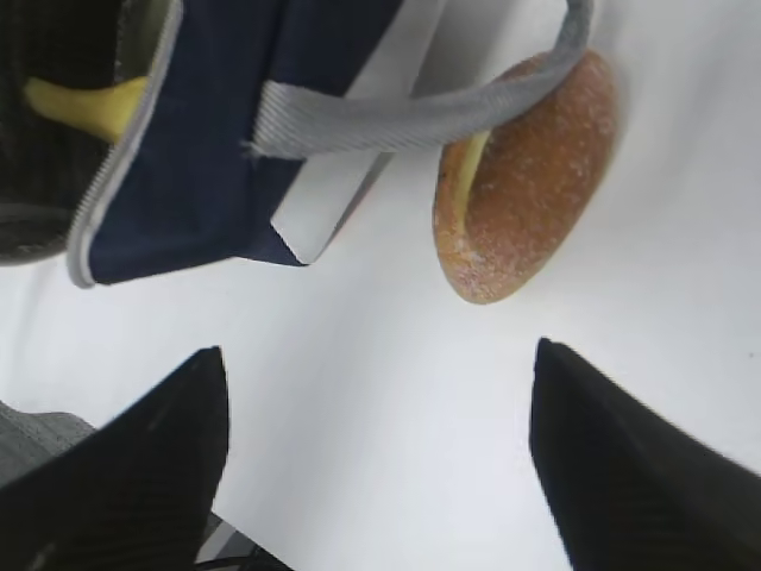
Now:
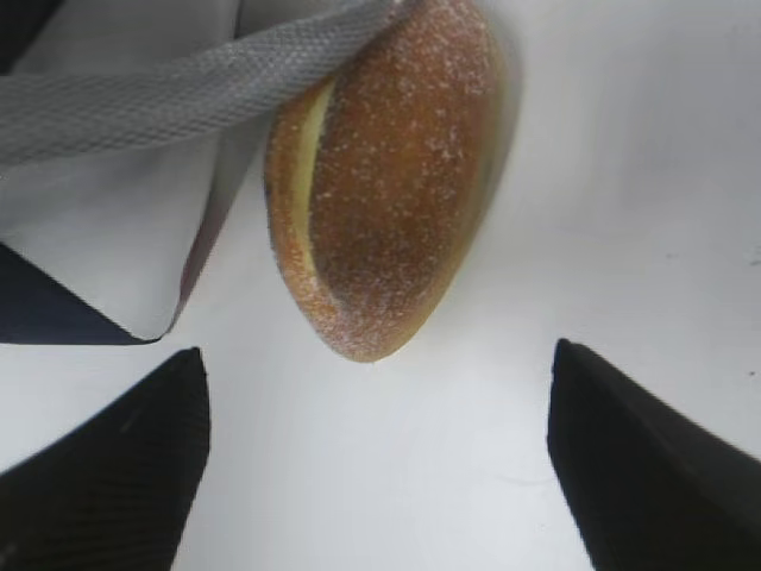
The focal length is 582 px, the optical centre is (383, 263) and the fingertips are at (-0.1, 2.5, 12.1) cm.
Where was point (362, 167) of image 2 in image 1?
[520, 171]
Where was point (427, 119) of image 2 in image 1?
[571, 147]
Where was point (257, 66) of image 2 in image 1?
[483, 104]
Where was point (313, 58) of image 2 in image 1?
[514, 102]
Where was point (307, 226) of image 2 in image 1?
[466, 203]
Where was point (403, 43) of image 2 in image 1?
[562, 91]
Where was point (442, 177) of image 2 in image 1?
[574, 187]
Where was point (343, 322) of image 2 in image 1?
[475, 273]
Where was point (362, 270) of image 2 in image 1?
[504, 240]
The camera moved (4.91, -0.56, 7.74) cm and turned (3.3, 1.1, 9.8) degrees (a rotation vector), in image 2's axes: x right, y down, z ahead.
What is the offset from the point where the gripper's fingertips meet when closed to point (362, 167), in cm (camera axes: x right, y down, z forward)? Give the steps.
In image 1: (520, 171)
Lens distortion: small
With the camera's turn undone = (520, 171) rotated by (-3.3, -1.1, -9.8) degrees = (493, 185)
Shift in x = 493 - 362 = 131 px
Pixels from centre = 493 - 383 = 110 px
Depth = (focal length * move right - pixels from centre * move ahead) / shift = (582 * 4.91 - 110 * 7.74) / 131 = (2857.62 - 851.4) / 131 = 2006.22 / 131 = 15.3 cm
Right of the camera = (x - centre x) * depth / focal length = (362 - 383) * 15.3 / 582 = -0.6 cm
Down from the camera = (y - centre y) * depth / focal length = (167 - 263) * 15.3 / 582 = -2.5 cm
Offset = (right, down, depth) - fingertips = (-0.6, -2.5, 15.3) - (-0.1, 2.5, 12.1) = (-0.5, -5.0, 3.2) cm
Would the fingertips close on that exact spot? no
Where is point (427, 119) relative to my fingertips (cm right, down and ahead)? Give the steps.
In image 1: (571, 147)
Lens distortion: small
With the camera's turn undone = (571, 147) rotated by (-3.3, -1.1, -9.8) degrees = (538, 153)
Shift in x = 538 - 427 = 111 px
Pixels from centre = 538 - 383 = 155 px
Depth = (focal length * move right - pixels from centre * move ahead) / shift = (582 * 4.91 - 155 * 7.74) / 111 = (2857.62 - 1199.7) / 111 = 1657.92 / 111 = 14.9 cm
Right of the camera = (x - centre x) * depth / focal length = (427 - 383) * 14.9 / 582 = 1.1 cm
Down from the camera = (y - centre y) * depth / focal length = (119 - 263) * 14.9 / 582 = -3.7 cm
Offset = (right, down, depth) - fingertips = (1.1, -3.7, 14.9) - (-0.1, 2.5, 12.1) = (1.2, -6.2, 2.8) cm
Would the fingertips close on that exact spot? no
